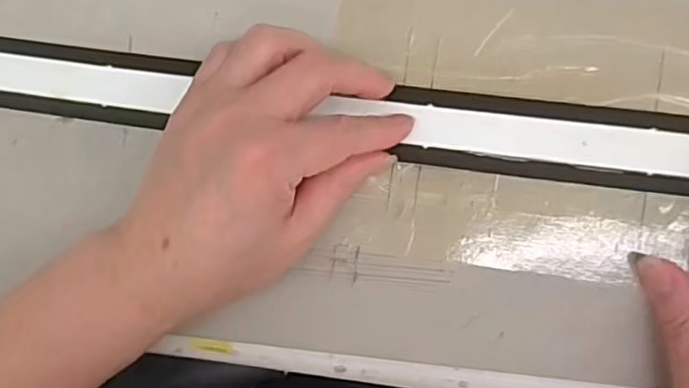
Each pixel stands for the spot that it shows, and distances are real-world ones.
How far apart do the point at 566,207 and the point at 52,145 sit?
0.26m

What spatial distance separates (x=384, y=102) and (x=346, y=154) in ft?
0.15

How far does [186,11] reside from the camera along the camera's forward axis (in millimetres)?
322

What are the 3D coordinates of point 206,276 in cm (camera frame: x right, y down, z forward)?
(-5.7, 3.4, 26.0)

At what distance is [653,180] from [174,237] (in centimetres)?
21.5

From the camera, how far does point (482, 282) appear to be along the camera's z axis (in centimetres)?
30.7

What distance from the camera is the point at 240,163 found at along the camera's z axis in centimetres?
24.6

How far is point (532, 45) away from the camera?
0.31 m

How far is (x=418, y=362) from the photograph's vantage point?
0.31 metres

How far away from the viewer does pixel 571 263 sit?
1.004ft

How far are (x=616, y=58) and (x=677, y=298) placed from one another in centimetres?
11.1

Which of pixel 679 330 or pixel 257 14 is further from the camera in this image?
pixel 257 14

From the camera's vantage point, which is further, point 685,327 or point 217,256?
point 685,327

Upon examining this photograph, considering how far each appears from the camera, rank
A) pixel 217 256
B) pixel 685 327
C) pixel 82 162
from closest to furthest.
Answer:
1. pixel 217 256
2. pixel 685 327
3. pixel 82 162

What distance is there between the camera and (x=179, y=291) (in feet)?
0.86

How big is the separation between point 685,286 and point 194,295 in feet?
0.70

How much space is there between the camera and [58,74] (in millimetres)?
324

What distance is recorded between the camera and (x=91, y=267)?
262 millimetres

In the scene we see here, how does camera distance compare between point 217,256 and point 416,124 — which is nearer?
point 217,256

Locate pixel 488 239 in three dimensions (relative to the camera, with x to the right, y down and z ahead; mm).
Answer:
(67, 22, 308)

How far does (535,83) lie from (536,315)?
10.9 centimetres

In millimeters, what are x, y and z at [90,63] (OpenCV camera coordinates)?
(-130, -66, 322)

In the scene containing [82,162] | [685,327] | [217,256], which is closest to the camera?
[217,256]
